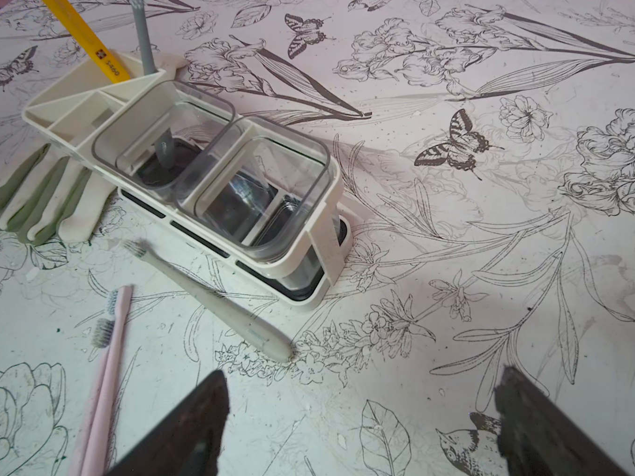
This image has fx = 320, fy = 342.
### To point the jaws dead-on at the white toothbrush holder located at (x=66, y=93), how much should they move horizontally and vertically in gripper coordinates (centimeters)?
Left by 22.8 cm, up by 5.3 cm

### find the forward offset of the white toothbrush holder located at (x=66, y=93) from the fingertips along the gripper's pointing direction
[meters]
0.188 m

